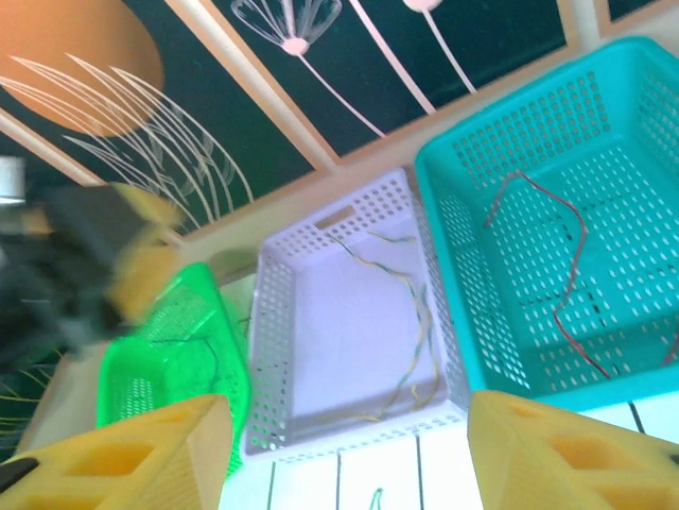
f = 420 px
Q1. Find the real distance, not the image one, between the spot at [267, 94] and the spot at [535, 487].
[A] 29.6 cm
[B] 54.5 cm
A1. [B] 54.5 cm

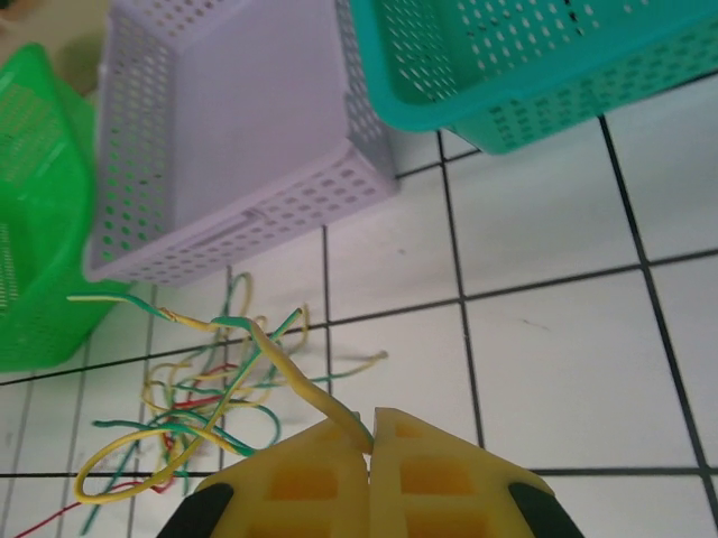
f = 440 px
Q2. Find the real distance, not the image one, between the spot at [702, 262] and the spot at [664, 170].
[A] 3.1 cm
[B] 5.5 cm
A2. [B] 5.5 cm

